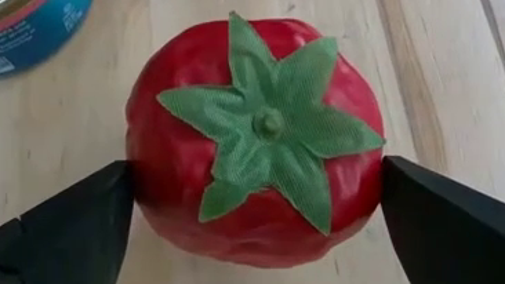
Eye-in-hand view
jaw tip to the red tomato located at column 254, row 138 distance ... 0.020 m
